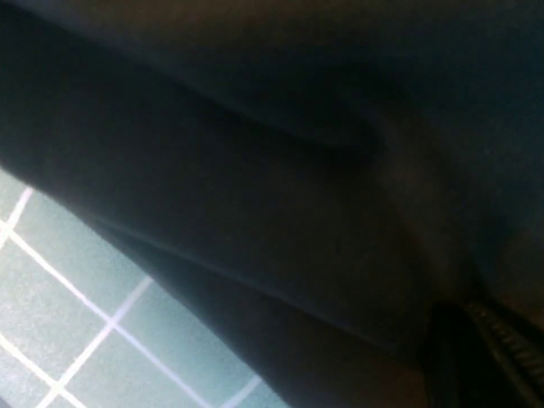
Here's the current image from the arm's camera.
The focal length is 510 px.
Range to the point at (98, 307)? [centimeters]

17.7 cm

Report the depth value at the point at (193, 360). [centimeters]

17.2 cm

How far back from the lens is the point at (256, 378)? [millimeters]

166 mm

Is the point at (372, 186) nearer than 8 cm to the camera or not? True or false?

False

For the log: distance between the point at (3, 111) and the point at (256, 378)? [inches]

4.3 in

